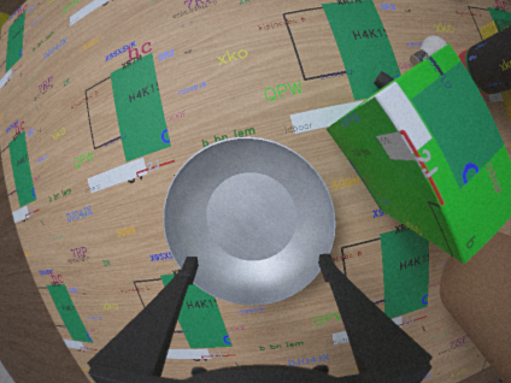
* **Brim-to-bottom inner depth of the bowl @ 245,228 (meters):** 0.03
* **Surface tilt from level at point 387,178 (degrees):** 90
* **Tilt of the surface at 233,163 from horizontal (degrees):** 31
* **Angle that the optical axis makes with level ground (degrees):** 80
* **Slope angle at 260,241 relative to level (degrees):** 0
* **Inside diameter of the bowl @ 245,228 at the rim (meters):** 0.13
